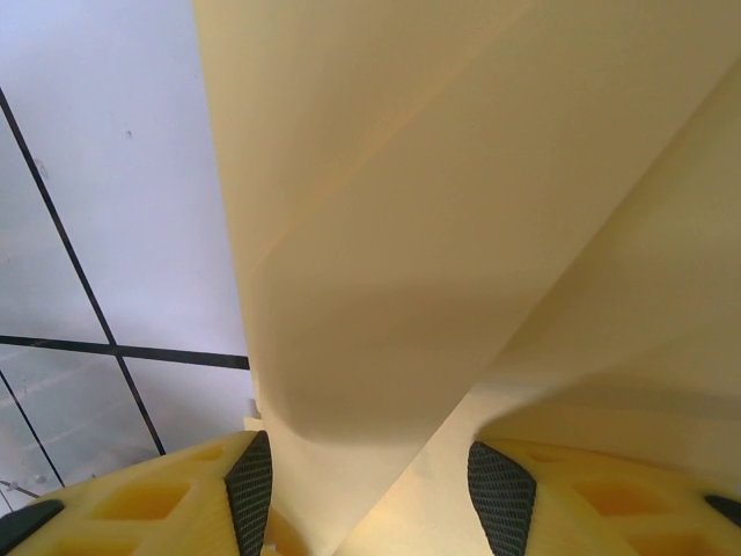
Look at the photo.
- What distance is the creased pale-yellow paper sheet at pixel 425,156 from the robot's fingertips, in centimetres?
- 6 centimetres.
